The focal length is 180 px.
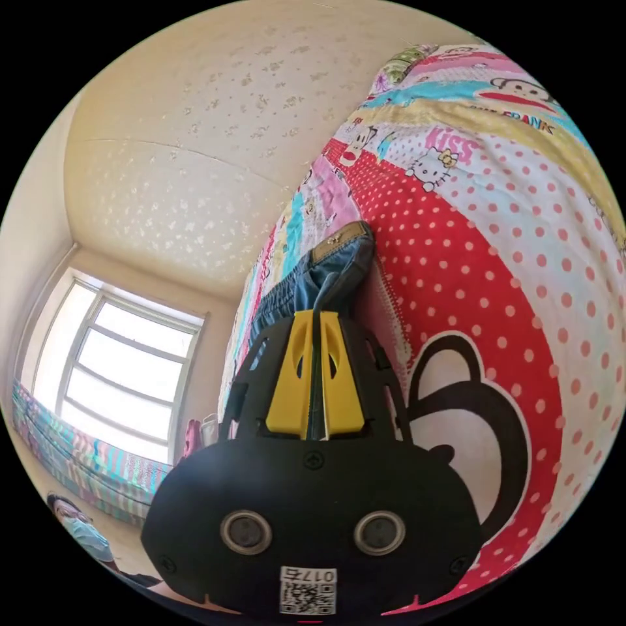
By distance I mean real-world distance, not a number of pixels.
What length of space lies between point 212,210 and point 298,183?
0.73 m

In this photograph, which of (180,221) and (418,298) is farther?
(180,221)

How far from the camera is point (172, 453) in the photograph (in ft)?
3.54

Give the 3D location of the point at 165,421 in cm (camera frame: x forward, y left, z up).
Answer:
(133.5, 152.4, -104.7)

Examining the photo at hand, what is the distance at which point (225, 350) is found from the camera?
1.82m

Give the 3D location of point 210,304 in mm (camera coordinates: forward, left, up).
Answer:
(1981, 1238, 180)

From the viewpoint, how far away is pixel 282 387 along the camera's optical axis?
72 mm

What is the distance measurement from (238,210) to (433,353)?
1.56 meters

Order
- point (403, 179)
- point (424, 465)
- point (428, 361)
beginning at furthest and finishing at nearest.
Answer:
point (403, 179) → point (428, 361) → point (424, 465)

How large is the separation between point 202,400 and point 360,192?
1927mm

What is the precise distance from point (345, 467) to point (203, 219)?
176.3 centimetres

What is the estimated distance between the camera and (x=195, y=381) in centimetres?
150.4

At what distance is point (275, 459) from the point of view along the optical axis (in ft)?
0.14

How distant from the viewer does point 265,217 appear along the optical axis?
50.34 inches

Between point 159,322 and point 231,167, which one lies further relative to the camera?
point 159,322

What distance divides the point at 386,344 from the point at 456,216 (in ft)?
0.51

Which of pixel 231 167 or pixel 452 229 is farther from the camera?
pixel 231 167

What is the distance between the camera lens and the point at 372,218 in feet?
0.87

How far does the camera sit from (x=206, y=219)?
1.25 m

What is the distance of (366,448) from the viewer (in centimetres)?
4.7

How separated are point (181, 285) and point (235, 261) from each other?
89.8 centimetres

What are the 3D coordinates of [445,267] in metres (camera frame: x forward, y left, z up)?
(0.140, -0.123, 0.048)

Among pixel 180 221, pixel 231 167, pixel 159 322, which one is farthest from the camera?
pixel 159 322
